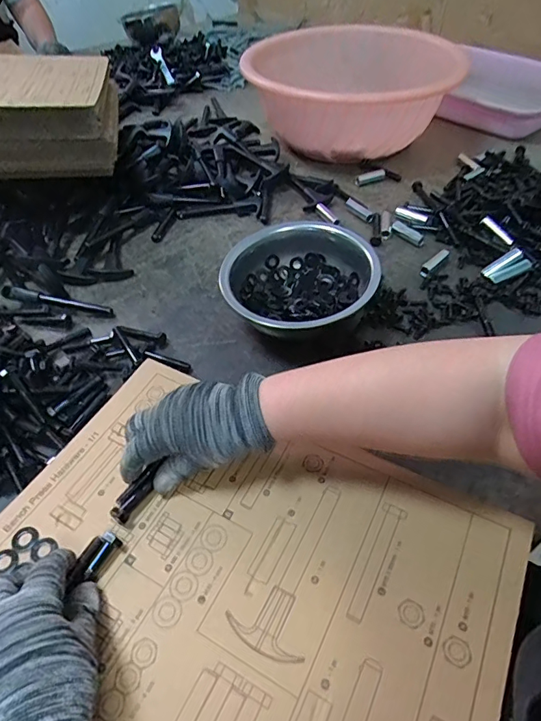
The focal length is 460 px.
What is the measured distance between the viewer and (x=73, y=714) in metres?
0.24

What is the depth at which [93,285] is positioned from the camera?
24.37 inches

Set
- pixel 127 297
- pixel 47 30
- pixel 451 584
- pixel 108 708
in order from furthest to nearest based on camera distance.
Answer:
pixel 47 30
pixel 127 297
pixel 451 584
pixel 108 708

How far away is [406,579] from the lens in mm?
334

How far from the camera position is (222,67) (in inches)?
44.04

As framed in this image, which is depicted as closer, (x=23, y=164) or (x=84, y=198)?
(x=23, y=164)

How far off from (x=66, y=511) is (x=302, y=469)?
199 millimetres

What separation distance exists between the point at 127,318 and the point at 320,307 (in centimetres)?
24.1

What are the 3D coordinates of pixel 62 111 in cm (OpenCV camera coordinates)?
(-27.3, -32.6, 59.9)

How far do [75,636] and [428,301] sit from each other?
1.598 ft

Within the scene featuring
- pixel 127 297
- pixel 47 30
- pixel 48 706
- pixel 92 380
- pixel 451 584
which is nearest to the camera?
pixel 48 706

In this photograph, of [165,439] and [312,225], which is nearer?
[165,439]

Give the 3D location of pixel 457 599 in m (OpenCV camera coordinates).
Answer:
(0.132, 0.169, 0.323)

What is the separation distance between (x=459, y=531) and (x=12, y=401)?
1.357 ft

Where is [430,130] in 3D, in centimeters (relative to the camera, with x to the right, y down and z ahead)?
(34.0, -48.7, 97.0)

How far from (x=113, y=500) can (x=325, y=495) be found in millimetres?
176

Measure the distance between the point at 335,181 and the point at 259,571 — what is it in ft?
2.06

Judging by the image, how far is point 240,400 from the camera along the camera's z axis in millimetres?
346

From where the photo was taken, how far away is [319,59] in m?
0.94

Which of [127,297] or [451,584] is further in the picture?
[127,297]

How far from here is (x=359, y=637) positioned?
1.017ft

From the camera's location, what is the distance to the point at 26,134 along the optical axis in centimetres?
61.3

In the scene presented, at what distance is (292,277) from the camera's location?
594 mm
